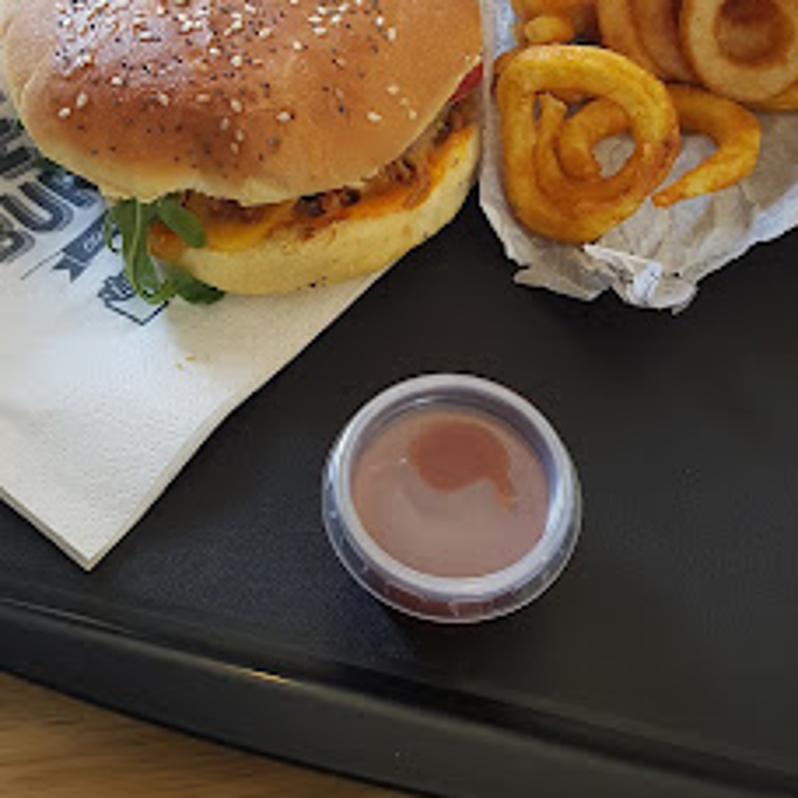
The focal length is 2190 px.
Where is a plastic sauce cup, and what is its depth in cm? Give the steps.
Location: (453, 498)
Edge pixels: (330, 453), (572, 547)
Size in the image = √((572 − 330)² + (547 − 453)²) = 260 px
True size ≈ 6.0 cm
Distance from the camera = focal length × true size / size in the image = 2190 × 6.0 / 260 = 50.5 cm
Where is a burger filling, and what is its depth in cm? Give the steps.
Location: (330, 201)
Edge pixels: (152, 253), (474, 120)
Size in the image = √((474 − 152)² + (253 − 120)²) = 348 px
True size ≈ 9.4 cm
Distance from the camera = focal length × true size / size in the image = 2190 × 9.4 / 348 = 59.2 cm
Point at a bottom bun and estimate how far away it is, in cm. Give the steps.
Location: (344, 236)
Edge pixels: (211, 285), (474, 176)
Size in the image = √((474 − 211)² + (285 − 176)²) = 285 px
True size ≈ 7.5 cm
Distance from the camera = focal length × true size / size in the image = 2190 × 7.5 / 285 = 57.6 cm
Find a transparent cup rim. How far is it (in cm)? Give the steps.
Location: (505, 414)
Edge pixels: (341, 432), (572, 544)
Size in the image = √((572 − 341)² + (544 − 432)²) = 257 px
True size ≈ 6.1 cm
Distance from the camera = focal length × true size / size in the image = 2190 × 6.1 / 257 = 52.0 cm
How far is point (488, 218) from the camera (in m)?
0.611
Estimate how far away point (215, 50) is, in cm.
57.1
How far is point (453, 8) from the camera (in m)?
0.611
